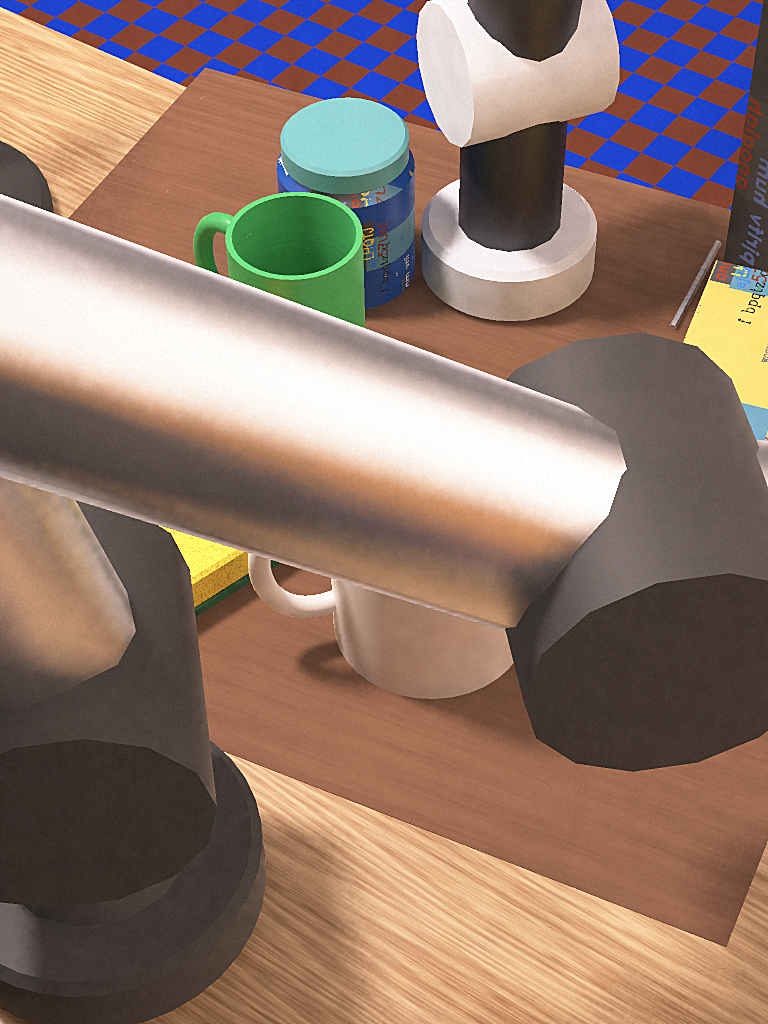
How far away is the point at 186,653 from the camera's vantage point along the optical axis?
0.685m

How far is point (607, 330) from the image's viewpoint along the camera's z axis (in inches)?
39.90

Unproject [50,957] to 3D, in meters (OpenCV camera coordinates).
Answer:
(-0.127, 0.169, 0.728)

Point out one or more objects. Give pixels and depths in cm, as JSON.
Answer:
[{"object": "jar", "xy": [361, 178], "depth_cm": 95.8}]

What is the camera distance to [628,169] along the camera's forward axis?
2.305 meters

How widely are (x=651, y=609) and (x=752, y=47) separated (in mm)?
2029

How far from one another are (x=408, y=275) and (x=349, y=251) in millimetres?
86

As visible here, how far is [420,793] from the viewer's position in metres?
0.817

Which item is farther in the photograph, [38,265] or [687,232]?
[687,232]

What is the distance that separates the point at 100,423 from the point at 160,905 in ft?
0.889

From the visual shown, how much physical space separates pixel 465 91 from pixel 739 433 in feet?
1.104

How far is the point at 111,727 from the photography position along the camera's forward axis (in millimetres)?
631

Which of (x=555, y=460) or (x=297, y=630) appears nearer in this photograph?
(x=555, y=460)

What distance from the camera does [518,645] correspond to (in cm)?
61.7

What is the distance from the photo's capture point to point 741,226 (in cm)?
97.8

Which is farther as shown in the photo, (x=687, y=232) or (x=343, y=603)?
(x=687, y=232)

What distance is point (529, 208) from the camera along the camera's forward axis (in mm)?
985

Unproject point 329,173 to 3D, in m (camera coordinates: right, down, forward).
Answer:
(-0.027, -0.169, 0.956)
